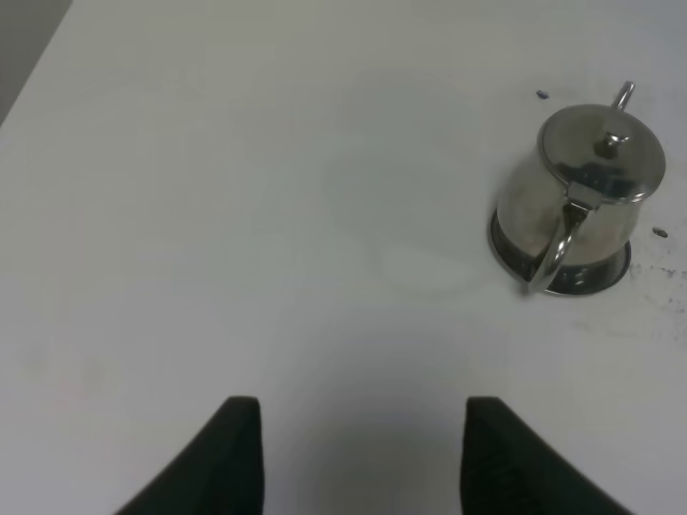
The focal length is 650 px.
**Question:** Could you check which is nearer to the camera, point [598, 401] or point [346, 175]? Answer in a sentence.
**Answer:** Point [598, 401] is in front.

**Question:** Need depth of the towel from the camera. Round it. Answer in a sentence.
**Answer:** I don't see any towel in this image.

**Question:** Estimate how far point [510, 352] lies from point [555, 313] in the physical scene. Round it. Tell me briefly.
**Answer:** About 4 cm.

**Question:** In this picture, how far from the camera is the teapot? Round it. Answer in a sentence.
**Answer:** The teapot sits about 36 cm away.

